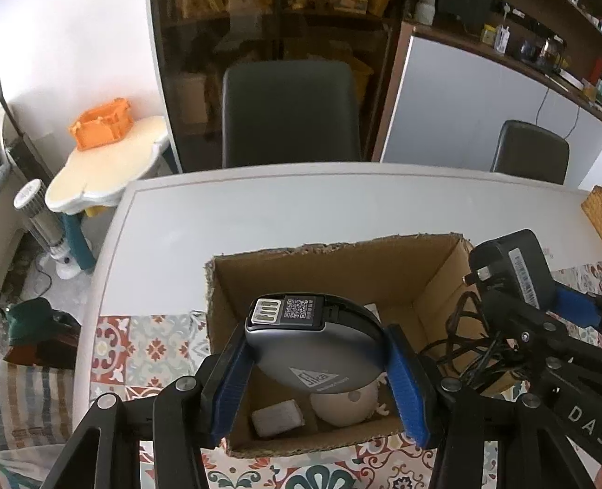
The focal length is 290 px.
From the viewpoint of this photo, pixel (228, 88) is 0.665 metres away.
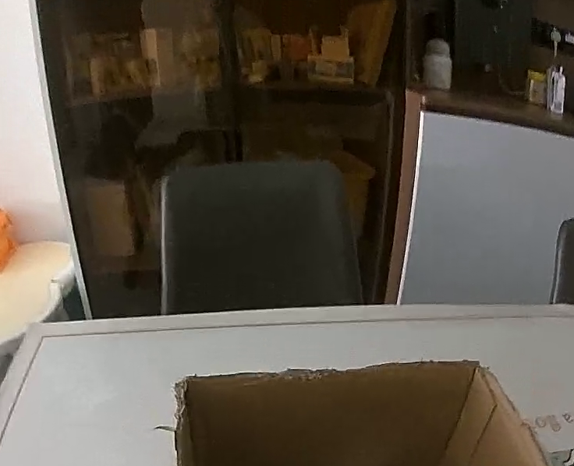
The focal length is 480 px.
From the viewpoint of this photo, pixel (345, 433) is 0.346 metres away.
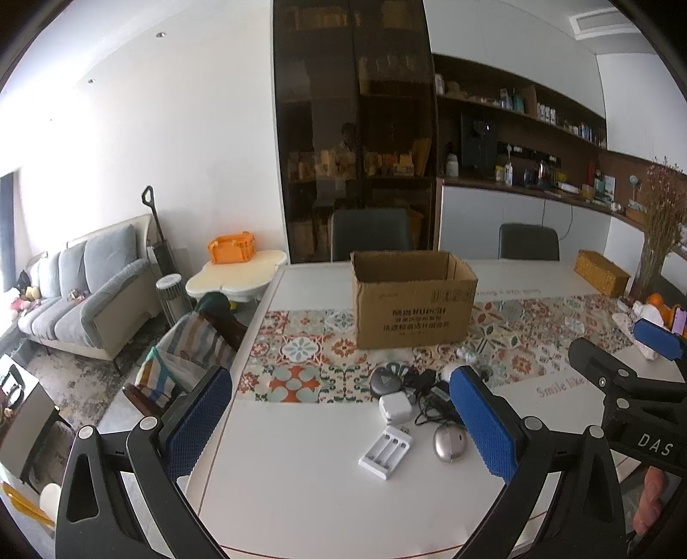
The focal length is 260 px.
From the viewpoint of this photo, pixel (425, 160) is 1.259 metres away.
